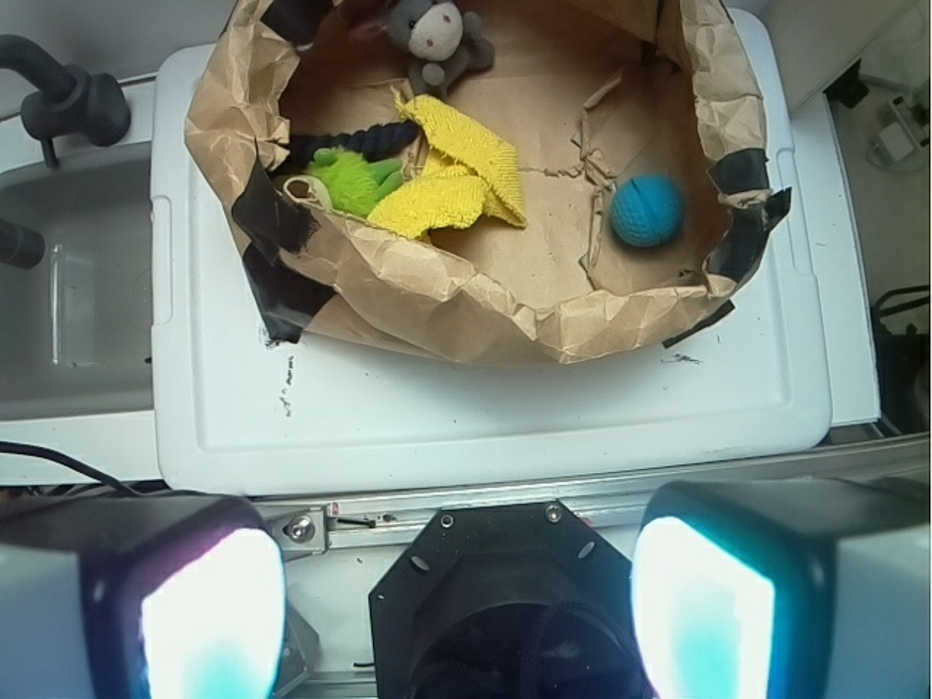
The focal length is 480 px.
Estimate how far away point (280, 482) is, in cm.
28.3
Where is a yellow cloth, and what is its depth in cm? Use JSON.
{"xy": [444, 182], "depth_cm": 26.2}
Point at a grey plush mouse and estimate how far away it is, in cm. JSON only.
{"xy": [437, 35], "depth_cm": 25.9}
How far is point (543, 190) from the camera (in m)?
0.306
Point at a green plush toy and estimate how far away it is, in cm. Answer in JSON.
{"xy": [350, 179], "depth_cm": 27.1}
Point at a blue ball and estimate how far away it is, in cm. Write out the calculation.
Position in the image: (647, 207)
Edge pixels: (609, 211), (683, 211)
Apparent span = 683 - 609 = 74 px
Real span ≈ 4.1 cm
Distance from the camera = focal length * real span / apparent span = 480 * 4.1 / 74 = 26.6 cm
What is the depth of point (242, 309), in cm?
29.2
